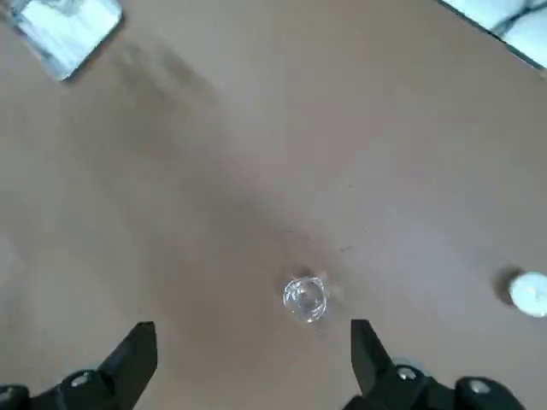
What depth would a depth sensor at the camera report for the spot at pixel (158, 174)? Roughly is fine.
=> Looks like 61cm.
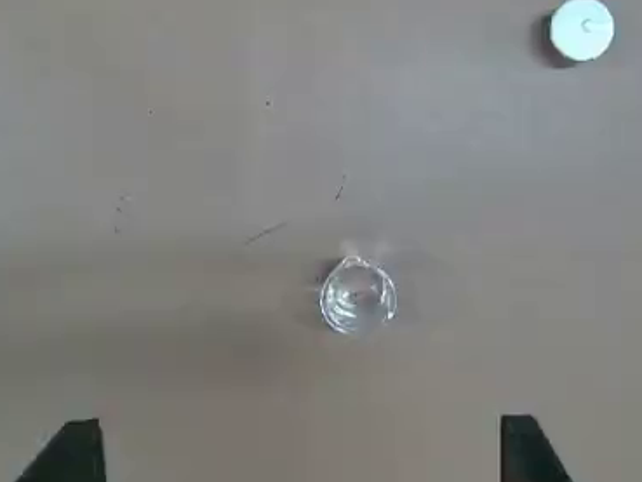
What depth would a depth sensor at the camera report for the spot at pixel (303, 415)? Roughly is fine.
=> Looks like 62cm.
